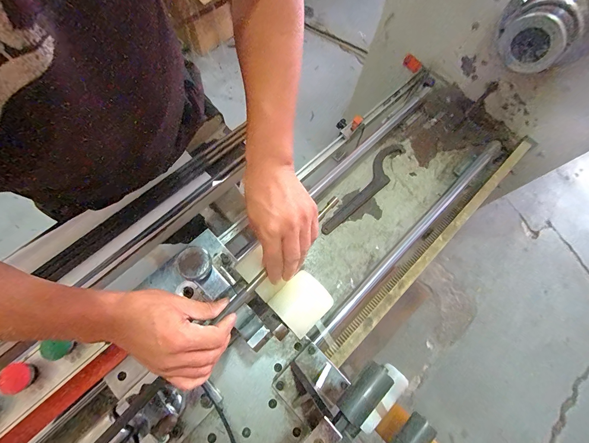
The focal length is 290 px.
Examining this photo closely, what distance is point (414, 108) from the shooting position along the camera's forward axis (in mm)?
812

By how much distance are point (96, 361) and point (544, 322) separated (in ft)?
5.613

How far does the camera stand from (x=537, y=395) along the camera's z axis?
116.5 centimetres

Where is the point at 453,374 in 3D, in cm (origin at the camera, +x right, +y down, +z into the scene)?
(67.8, 65.2, 123.3)

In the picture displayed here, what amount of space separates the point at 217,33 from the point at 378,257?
1457 mm

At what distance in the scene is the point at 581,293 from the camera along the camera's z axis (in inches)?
53.38

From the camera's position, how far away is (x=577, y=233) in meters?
1.435

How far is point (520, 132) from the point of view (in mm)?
790

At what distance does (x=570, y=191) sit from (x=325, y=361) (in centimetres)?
168.6

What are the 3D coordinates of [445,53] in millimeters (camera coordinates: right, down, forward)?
(425, -472, 812)

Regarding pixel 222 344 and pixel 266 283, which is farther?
pixel 266 283

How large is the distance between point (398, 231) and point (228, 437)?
0.547m

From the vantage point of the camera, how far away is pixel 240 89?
1.617 meters

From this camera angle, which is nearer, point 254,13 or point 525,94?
point 254,13

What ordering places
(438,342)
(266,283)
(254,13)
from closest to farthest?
(254,13)
(266,283)
(438,342)

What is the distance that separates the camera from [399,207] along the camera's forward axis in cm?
72.6

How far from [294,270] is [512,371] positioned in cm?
137.5

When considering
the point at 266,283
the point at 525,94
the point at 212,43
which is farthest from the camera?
the point at 212,43

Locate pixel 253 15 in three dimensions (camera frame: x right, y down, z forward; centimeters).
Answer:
(-4.5, -22.5, 31.6)

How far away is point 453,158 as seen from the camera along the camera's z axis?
0.776 metres

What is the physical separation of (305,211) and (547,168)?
0.843m

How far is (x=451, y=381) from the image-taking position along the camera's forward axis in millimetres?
1215

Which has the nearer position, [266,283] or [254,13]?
[254,13]
